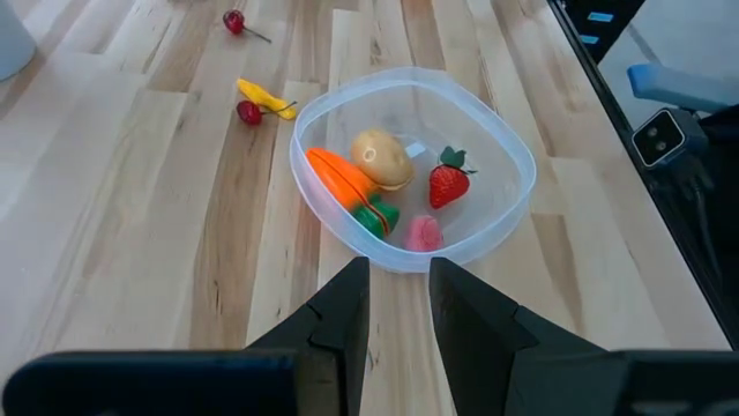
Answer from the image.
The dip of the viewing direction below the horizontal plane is 56 deg.
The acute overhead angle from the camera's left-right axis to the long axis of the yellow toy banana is 25 deg.
